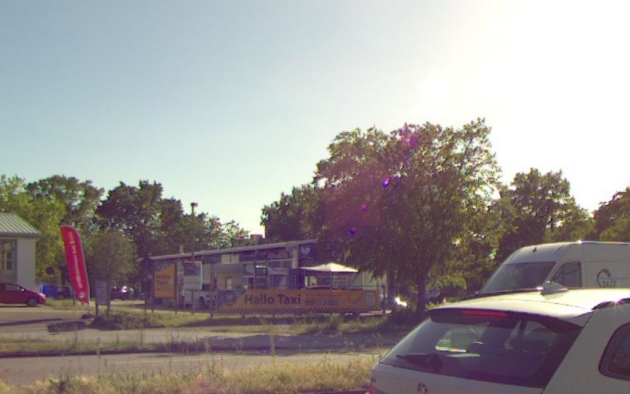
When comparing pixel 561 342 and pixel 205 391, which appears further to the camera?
pixel 205 391

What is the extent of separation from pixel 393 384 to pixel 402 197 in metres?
27.4

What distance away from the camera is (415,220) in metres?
32.1

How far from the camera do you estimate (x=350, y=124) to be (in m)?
31.8

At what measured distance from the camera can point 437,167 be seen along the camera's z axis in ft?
102

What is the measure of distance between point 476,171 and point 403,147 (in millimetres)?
3399

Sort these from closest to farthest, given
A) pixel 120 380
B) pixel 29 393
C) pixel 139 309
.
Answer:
pixel 29 393 → pixel 120 380 → pixel 139 309

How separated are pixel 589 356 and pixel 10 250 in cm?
5579

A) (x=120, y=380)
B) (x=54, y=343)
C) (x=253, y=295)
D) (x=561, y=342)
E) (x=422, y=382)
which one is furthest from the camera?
(x=253, y=295)

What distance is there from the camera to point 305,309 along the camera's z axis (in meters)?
35.4

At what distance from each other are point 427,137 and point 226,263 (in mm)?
23350

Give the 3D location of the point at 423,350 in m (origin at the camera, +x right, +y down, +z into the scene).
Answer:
(0.54, 0.74, 3.87)

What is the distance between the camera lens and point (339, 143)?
114 feet

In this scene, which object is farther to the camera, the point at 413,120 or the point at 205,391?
the point at 413,120

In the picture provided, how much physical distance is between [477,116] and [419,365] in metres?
30.3

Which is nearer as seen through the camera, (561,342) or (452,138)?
(561,342)

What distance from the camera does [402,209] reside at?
30315 mm

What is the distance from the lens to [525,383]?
134 inches

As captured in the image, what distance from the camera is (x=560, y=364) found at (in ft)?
11.2

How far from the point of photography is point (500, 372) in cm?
345

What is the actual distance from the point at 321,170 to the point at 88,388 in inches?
910

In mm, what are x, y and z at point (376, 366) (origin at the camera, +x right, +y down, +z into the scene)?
(327, 855, 4068)

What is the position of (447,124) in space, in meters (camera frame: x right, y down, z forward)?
(5.71, -2.98, 34.11)
